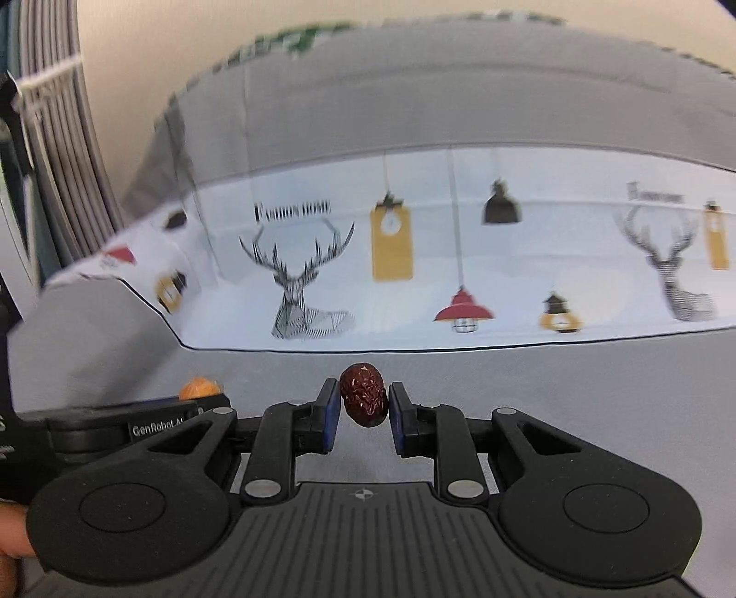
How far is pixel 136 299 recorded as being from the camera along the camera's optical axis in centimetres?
41.7

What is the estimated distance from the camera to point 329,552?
0.042 metres

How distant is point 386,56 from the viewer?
0.429m

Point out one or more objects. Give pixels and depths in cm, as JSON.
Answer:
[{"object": "orange", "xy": [199, 388], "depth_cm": 23.5}, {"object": "wrinkled dark red date", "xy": [364, 394], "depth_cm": 13.4}]

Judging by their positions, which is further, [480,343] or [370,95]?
[370,95]

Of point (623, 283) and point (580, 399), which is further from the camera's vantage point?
point (623, 283)

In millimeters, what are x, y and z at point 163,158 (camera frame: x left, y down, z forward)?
(435, -320, 596)

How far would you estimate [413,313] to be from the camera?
48.3 cm

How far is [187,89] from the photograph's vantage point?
507 mm

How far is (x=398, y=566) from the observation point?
0.039 meters

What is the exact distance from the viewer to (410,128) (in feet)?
1.521

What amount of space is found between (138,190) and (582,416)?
0.908 meters

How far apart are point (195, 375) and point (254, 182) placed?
1.043 ft

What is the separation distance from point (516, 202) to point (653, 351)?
0.963 ft

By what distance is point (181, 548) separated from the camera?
3.7 cm

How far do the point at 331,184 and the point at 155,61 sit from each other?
0.649 metres

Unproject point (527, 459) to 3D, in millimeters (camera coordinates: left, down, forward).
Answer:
(-35, 33, 64)

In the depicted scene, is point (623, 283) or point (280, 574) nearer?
point (280, 574)
